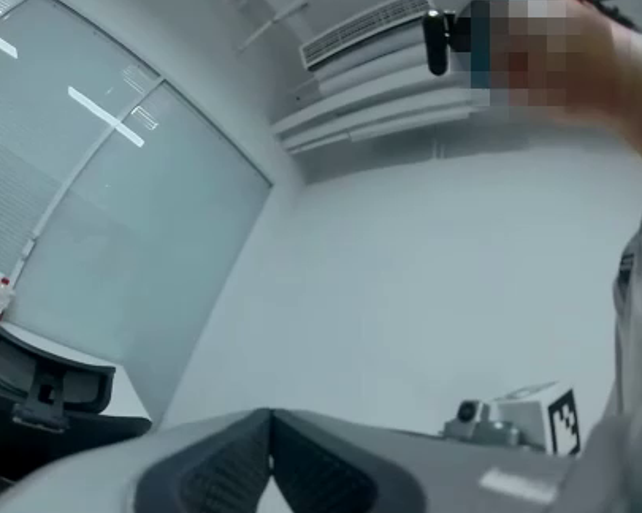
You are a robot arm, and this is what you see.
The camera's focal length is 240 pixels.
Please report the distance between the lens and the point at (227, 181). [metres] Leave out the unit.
1.478
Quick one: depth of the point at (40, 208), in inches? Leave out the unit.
24.2
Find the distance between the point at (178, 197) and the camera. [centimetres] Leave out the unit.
120.5
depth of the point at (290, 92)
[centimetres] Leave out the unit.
197.3
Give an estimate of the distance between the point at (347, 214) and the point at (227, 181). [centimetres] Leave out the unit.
81.4
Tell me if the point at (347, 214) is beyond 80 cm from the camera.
yes
